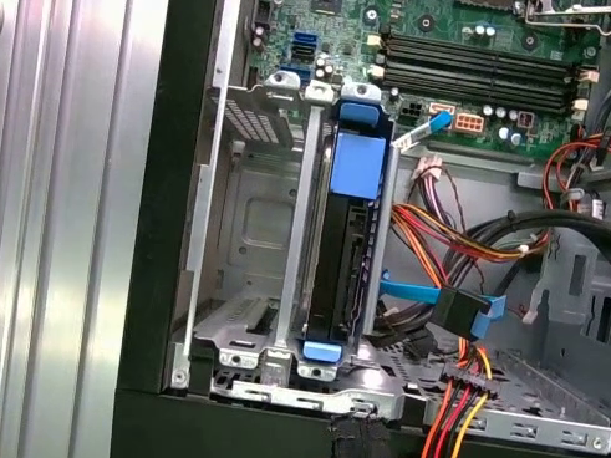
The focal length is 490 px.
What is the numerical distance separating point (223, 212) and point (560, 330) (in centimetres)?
25.8

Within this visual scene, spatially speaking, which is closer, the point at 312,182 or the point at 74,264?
the point at 312,182

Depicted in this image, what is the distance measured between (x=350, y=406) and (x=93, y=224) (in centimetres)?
26.6

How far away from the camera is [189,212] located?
20.6cm

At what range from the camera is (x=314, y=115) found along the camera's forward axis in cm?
22.1

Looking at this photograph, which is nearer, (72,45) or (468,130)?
(468,130)

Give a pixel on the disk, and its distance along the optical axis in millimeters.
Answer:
(340, 250), 223 millimeters

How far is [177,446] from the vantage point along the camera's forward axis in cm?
20.5

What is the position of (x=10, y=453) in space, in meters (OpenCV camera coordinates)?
(-0.235, 0.179, 0.387)

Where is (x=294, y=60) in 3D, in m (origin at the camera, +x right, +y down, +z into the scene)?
(-0.008, -0.120, 0.359)

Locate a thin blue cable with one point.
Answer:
(421, 298)

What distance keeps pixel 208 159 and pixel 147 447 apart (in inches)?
4.90

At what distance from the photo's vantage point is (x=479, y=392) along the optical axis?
0.672ft

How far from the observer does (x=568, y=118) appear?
355 millimetres

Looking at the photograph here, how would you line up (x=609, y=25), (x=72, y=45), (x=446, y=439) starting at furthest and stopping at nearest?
(x=72, y=45) → (x=609, y=25) → (x=446, y=439)

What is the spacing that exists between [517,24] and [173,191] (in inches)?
11.34

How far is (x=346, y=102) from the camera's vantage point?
8.34 inches

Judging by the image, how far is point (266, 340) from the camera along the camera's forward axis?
23.8 centimetres

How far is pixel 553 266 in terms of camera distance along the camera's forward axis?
313 mm
